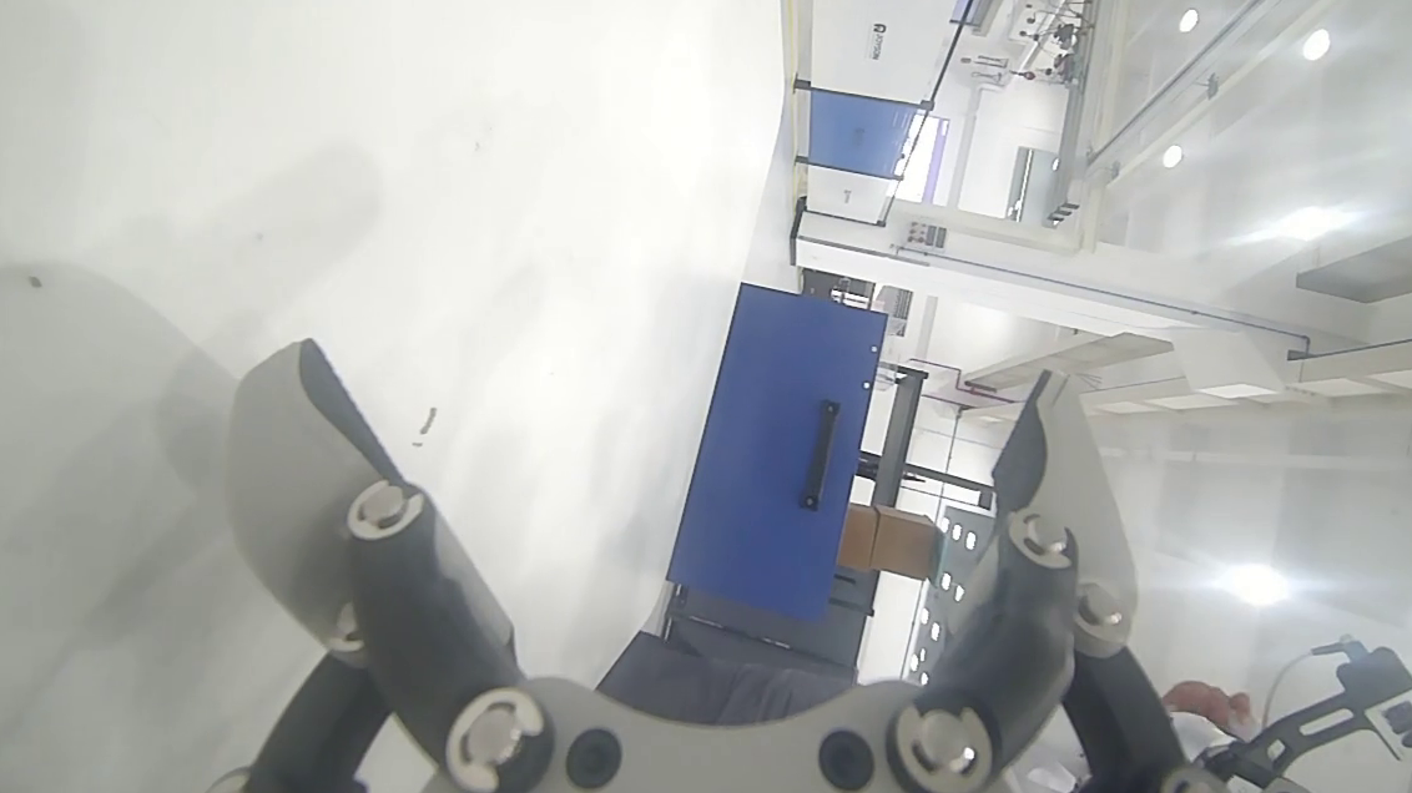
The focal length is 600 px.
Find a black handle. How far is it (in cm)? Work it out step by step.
Location: (831, 408)
Edges: (809, 509), (831, 401)
Size in pixels = √((831 − 809)² + (509 − 401)²) = 110 px
Physical size ≈ 14.0 cm
Depth = focal length × physical size / size in pixels = 600 × 14.0 / 110 = 76.4 cm
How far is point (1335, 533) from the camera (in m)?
4.562
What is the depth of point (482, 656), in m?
0.070
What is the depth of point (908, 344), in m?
7.618
